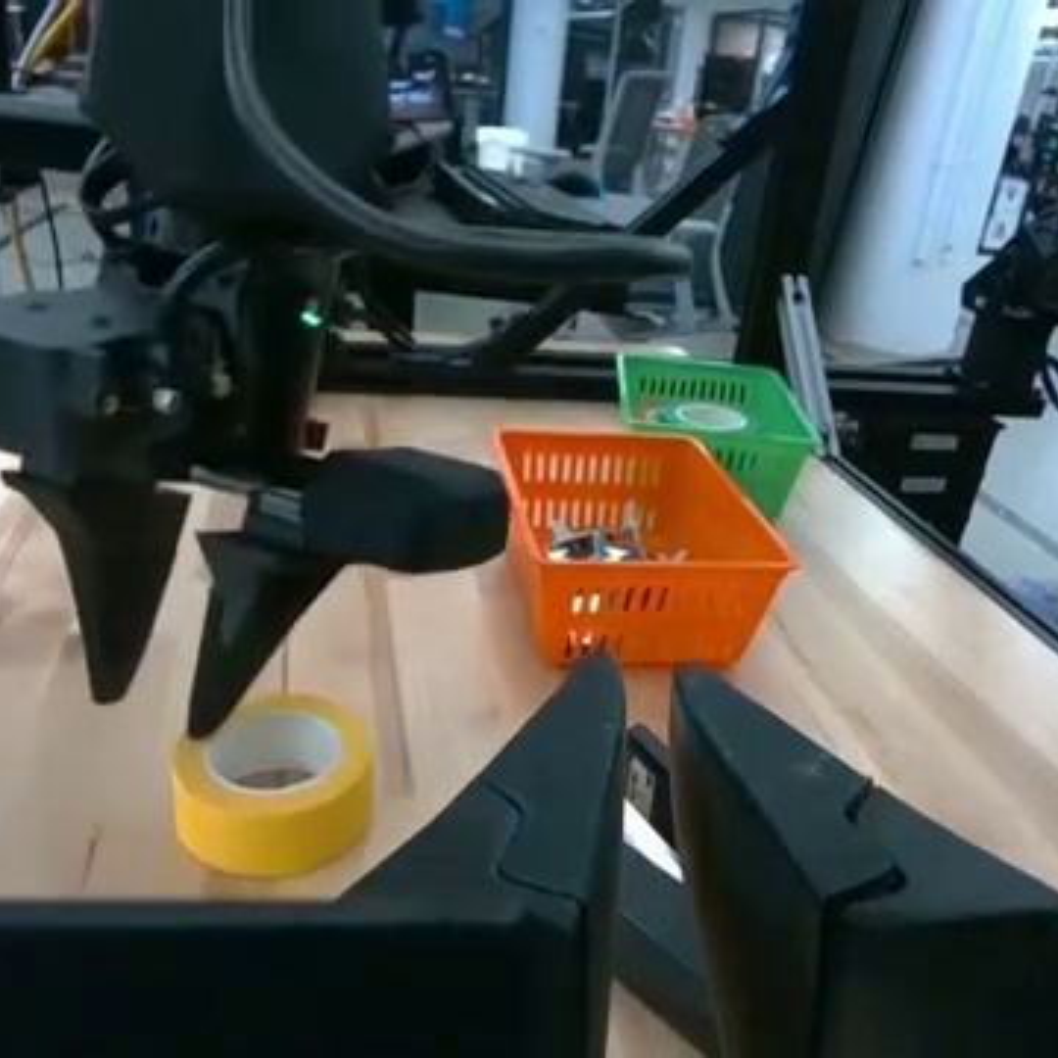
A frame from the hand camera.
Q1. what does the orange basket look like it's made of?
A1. plastic

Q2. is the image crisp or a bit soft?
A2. a bit soft and blurry

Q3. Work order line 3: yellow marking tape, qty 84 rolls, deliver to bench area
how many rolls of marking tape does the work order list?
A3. 84 rolls

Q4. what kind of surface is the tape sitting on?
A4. light wooden tabletop

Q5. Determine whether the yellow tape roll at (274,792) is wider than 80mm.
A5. nope

